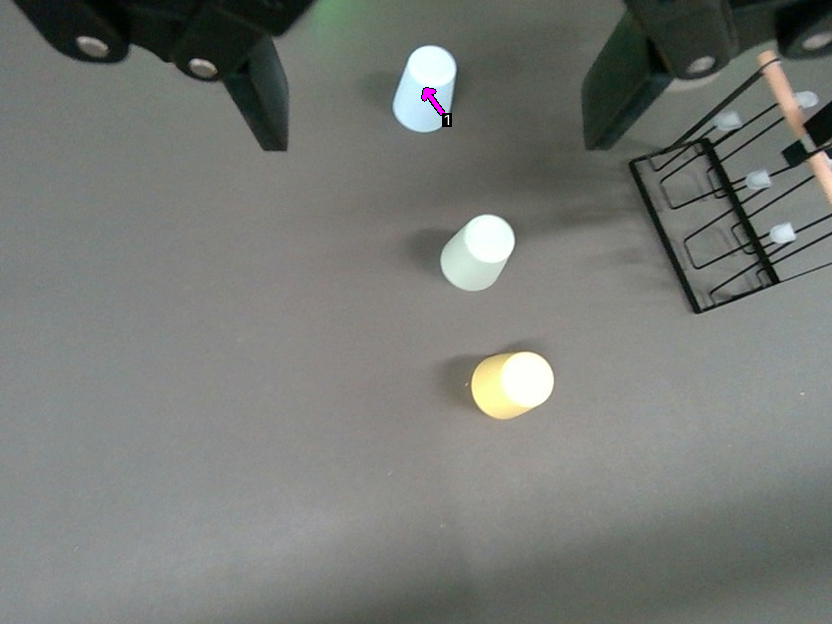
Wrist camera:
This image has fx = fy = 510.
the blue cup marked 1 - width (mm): 69
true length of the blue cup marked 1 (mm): 105
